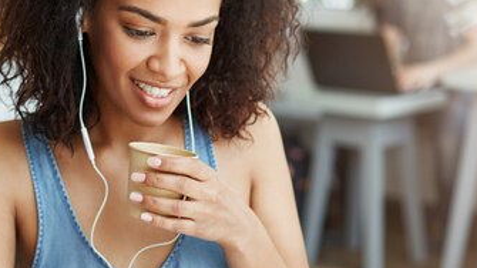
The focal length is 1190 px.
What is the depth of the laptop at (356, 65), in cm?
448.4
